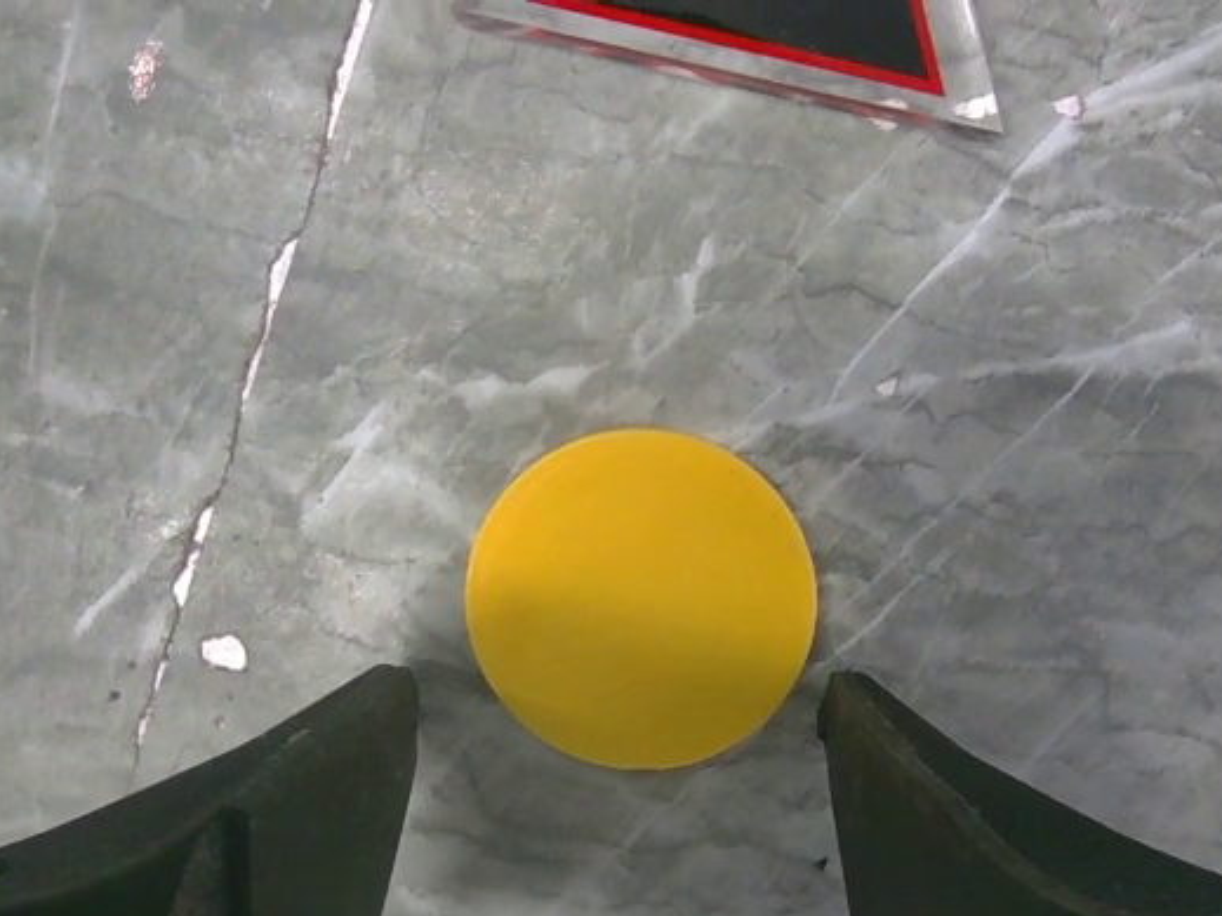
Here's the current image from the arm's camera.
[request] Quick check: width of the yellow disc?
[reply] 5.0 centimeters
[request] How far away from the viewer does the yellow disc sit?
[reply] 14.6 centimeters
